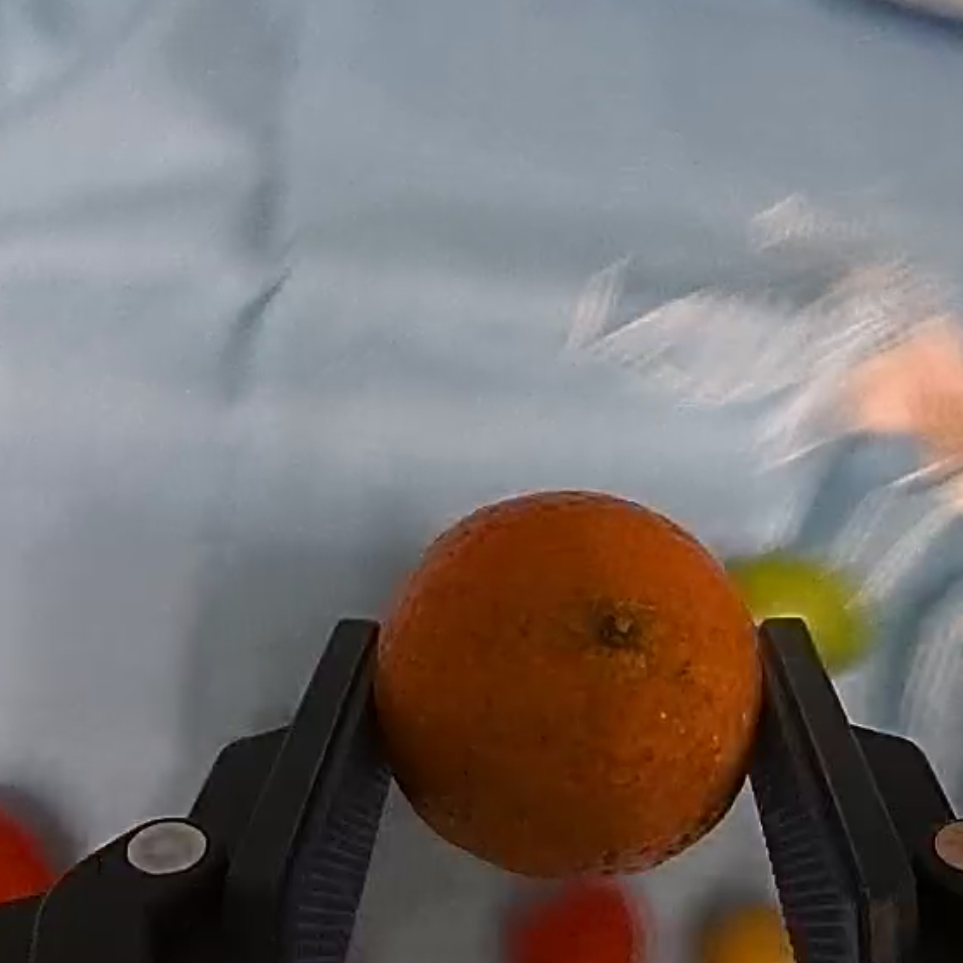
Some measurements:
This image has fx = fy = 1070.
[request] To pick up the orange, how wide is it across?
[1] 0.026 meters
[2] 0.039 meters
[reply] [2] 0.039 meters
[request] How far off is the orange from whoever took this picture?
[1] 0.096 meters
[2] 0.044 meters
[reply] [1] 0.096 meters
